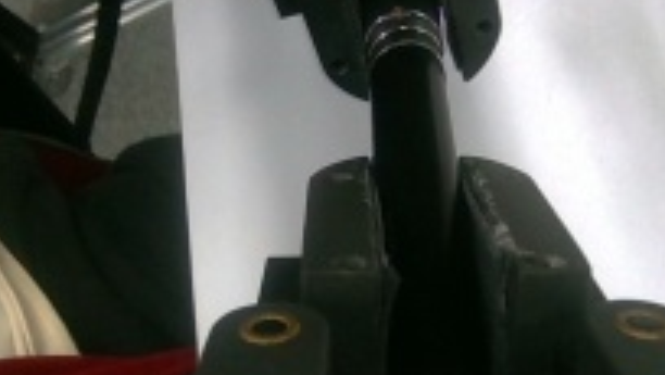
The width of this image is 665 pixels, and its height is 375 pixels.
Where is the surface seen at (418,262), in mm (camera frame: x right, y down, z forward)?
(11, 9, 87)

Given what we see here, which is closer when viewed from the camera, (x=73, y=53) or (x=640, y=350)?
(x=640, y=350)

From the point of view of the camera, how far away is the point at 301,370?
64mm

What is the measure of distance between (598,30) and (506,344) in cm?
14.5

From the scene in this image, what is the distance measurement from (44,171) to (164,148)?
0.054 m

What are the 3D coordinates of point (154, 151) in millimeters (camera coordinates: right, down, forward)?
(-82, -16, 334)

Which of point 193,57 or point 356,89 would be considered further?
point 193,57

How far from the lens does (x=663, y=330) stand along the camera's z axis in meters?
0.071

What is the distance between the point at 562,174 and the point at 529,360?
116mm

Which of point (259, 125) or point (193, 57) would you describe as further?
point (193, 57)

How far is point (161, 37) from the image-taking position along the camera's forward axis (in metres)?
1.189

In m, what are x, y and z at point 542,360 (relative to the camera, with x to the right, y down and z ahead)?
(0.024, 0.019, 0.077)

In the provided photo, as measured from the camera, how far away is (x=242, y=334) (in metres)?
0.071

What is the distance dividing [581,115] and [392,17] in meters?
0.086

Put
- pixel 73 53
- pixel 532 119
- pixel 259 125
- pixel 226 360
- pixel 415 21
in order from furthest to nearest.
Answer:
1. pixel 73 53
2. pixel 259 125
3. pixel 532 119
4. pixel 415 21
5. pixel 226 360

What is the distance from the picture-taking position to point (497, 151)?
195 mm

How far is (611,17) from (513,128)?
0.135 feet

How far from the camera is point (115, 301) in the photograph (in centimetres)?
26.6

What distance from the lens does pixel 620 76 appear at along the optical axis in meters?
0.188

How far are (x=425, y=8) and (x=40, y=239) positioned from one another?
0.215 m

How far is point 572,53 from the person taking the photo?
197 mm

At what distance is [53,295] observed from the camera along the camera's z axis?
269 mm

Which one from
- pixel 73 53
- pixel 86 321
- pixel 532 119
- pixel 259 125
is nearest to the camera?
pixel 532 119
